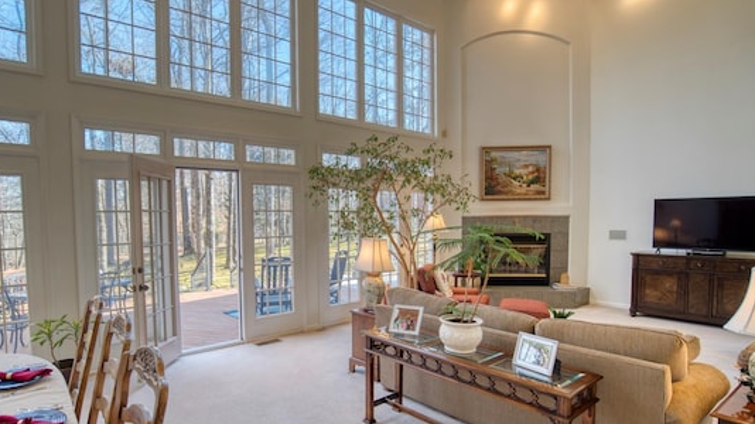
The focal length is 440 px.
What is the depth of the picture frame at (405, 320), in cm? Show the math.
Opposite edges: (389, 320), (422, 320)
Actual span ≈ 22.4 cm
Span in the image = 422 - 389 = 33 px
Depth = focal length × actual span / span in the image = 440 × 22.4 / 33 = 298.7 cm
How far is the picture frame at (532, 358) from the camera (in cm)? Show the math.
Opposite edges: (514, 349), (557, 361)
Actual span ≈ 23.3 cm
Span in the image = √((557 - 514)² + (361 - 349)²) = 45 px
Depth = focal length × actual span / span in the image = 440 × 23.3 / 45 = 227.8 cm
